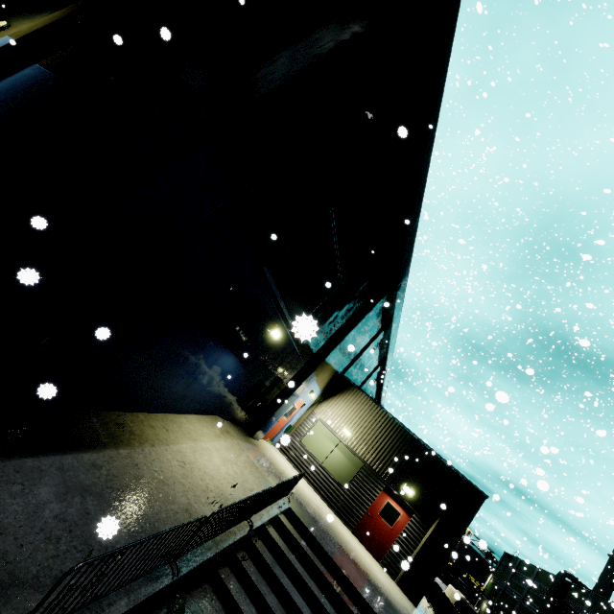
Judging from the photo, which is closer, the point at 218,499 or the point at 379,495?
the point at 218,499

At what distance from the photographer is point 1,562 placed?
10.7ft

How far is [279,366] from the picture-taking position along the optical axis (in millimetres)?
11359

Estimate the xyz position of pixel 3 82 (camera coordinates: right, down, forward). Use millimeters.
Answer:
(-8616, -6356, 8711)

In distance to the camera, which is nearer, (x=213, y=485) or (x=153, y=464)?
(x=153, y=464)

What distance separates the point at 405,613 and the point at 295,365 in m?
8.41

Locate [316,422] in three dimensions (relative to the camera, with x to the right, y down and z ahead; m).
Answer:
(0.47, 5.98, 15.88)

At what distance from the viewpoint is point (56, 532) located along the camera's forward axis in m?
3.87

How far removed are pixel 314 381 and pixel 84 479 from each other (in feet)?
33.7

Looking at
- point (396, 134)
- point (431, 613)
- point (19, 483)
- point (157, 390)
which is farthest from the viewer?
point (431, 613)

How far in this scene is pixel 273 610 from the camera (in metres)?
5.88

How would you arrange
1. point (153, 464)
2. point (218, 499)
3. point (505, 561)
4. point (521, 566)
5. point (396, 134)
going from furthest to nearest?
point (505, 561)
point (521, 566)
point (396, 134)
point (218, 499)
point (153, 464)

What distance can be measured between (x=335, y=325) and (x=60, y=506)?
10.2 m

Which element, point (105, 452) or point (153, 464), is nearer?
point (105, 452)

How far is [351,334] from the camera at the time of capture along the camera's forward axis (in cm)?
1376

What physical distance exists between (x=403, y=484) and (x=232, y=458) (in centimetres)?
921

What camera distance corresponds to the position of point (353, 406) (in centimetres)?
1591

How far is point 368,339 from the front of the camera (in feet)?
56.1

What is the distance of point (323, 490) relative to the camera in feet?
46.7

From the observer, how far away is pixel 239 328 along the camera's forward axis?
824 cm

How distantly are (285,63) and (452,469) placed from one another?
15.9m

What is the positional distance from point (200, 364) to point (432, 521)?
40.1 ft

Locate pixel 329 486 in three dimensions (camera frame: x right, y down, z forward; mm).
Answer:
(1048, 8363, 14273)
